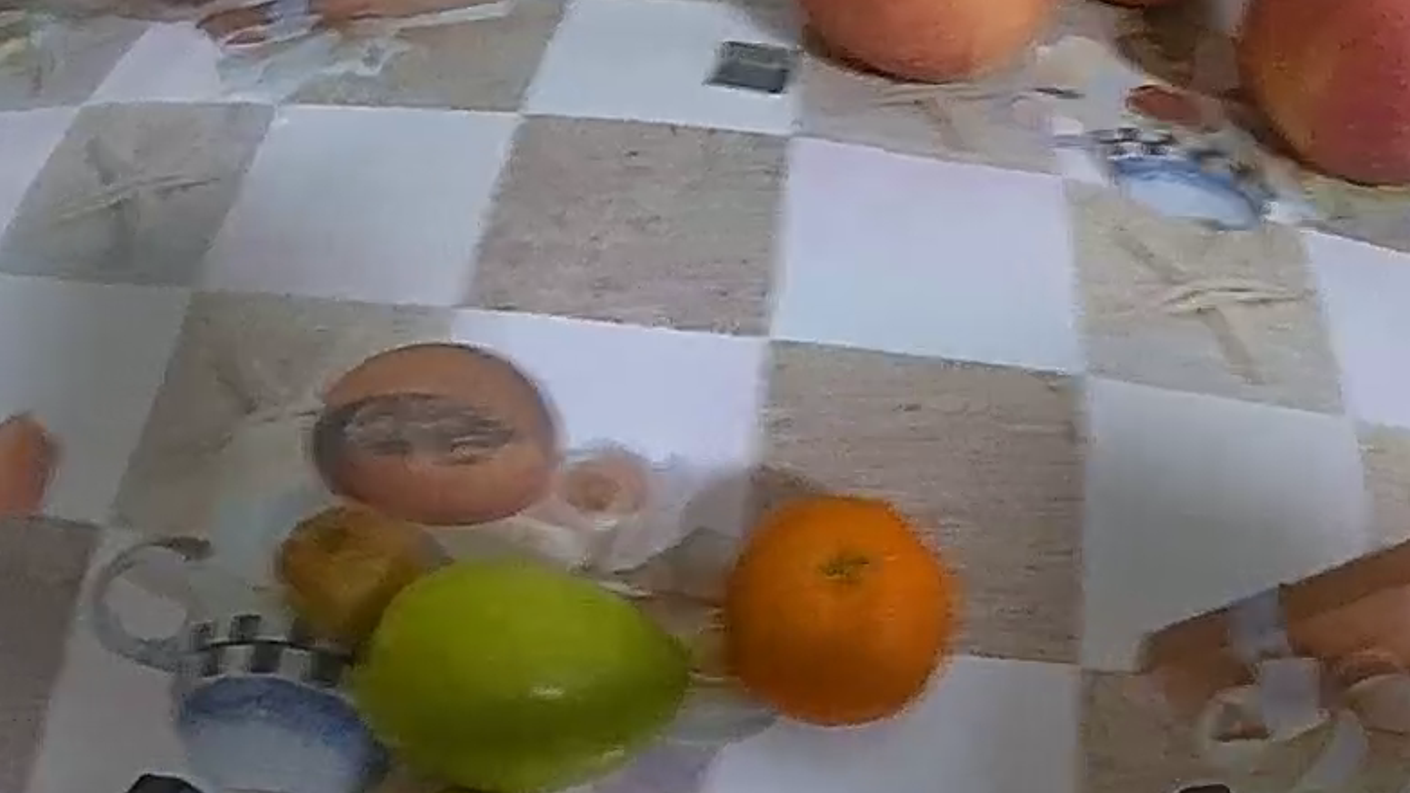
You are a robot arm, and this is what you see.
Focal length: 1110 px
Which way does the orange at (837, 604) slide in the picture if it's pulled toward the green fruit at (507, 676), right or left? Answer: left
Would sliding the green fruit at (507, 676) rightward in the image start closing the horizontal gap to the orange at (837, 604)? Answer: yes
